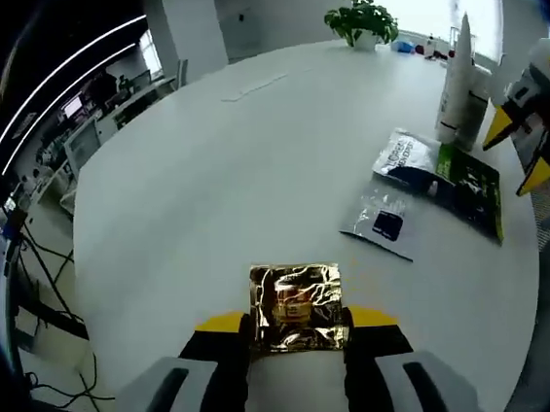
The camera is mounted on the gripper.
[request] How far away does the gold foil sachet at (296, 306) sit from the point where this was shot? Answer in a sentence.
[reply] The gold foil sachet at (296, 306) is at a depth of 119 millimeters.
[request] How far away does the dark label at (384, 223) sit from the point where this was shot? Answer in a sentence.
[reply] The dark label at (384, 223) is at a depth of 149 millimeters.
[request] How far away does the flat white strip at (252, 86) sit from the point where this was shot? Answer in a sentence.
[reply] The flat white strip at (252, 86) is at a depth of 462 millimeters.
